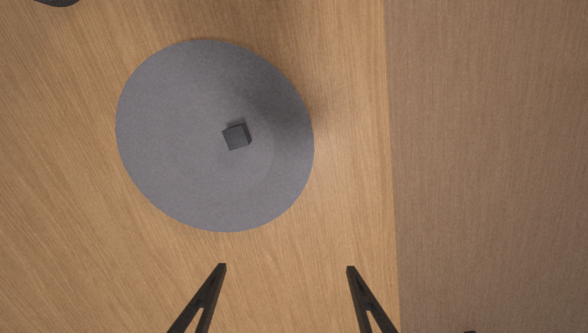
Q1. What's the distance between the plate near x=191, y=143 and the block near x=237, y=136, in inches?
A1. 3.0

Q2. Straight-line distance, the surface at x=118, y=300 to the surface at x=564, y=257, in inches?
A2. 90.8

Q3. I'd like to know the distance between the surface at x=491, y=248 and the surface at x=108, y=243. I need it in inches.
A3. 74.0

